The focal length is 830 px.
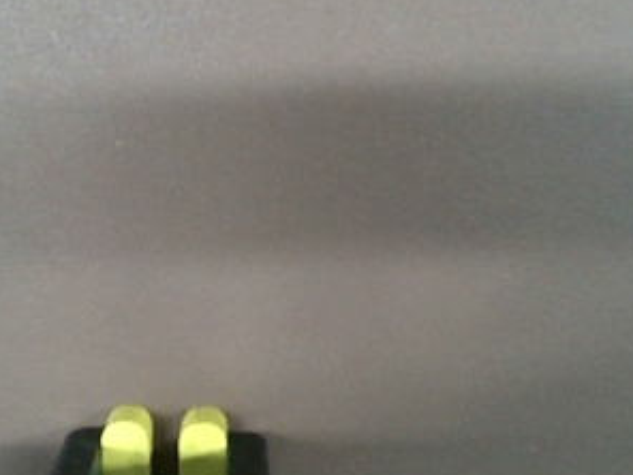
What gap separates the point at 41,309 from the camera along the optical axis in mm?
149

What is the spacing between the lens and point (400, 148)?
0.148 meters

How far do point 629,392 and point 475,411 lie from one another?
29mm

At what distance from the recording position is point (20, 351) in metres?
0.150

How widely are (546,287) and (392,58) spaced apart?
0.166ft

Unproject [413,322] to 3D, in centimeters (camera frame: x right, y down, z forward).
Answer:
(1.7, 1.5, 15.6)

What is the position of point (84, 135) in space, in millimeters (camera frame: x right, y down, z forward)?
(-41, -18, 142)

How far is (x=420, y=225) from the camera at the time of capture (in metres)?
0.152

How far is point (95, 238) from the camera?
0.147 meters

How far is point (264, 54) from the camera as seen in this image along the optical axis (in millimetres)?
142

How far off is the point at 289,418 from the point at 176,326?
0.091 ft

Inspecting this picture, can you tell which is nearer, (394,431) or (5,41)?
(5,41)

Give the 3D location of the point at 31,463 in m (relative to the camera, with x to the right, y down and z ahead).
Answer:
(-0.055, 0.043, 0.156)

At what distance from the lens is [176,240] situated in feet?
0.486

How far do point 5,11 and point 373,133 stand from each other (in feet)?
0.222

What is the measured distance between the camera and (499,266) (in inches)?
6.09

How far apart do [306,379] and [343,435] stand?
0.043 ft

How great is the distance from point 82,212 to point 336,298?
49 millimetres

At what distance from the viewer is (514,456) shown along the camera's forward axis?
164 mm
